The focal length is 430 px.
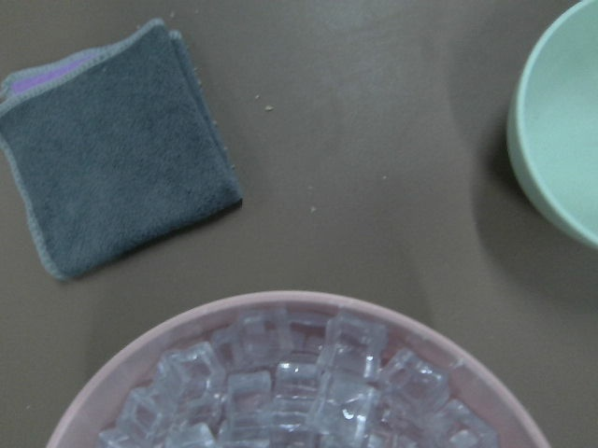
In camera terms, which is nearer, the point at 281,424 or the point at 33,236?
the point at 281,424

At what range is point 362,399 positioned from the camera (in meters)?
0.20

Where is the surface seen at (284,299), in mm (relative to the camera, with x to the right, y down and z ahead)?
(-6, 28, 157)

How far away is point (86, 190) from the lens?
0.26 m

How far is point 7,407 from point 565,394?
1.080ft

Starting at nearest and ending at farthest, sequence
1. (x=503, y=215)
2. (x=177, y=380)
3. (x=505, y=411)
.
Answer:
(x=505, y=411) → (x=177, y=380) → (x=503, y=215)

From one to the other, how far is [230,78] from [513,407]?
0.753 ft

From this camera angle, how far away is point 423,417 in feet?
0.63

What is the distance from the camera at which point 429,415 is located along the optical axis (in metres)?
0.19

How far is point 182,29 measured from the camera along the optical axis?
0.905 ft

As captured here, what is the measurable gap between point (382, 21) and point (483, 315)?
0.19 meters

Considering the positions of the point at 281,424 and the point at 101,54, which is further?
the point at 101,54

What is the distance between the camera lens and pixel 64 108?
0.871 ft

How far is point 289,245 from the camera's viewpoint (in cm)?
26.0

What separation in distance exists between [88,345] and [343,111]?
211 millimetres

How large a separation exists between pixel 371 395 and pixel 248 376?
57 mm

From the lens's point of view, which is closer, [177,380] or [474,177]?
[177,380]

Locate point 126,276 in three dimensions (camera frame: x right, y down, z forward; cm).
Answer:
(-10.6, 3.3, 26.4)

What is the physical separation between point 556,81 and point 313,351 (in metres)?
0.20

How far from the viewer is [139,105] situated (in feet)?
0.86

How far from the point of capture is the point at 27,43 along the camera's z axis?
282 millimetres

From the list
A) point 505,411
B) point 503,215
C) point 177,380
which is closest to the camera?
point 505,411

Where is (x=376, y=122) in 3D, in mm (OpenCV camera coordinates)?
(46, -61, 264)
